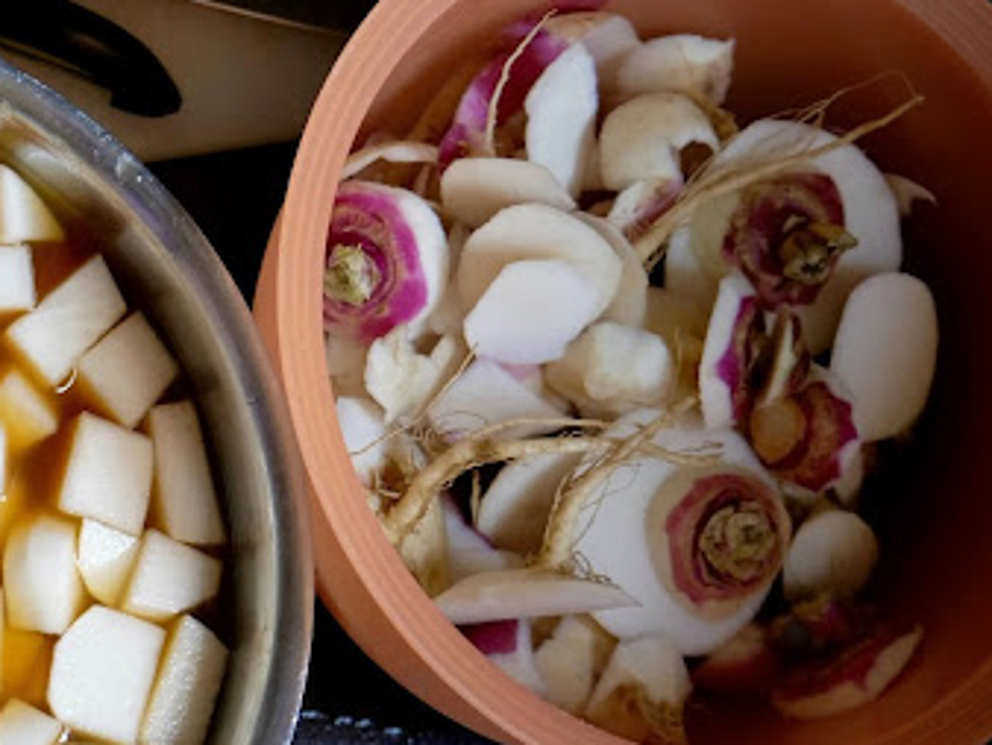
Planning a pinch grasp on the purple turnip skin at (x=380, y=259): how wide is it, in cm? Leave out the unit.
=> 4.1
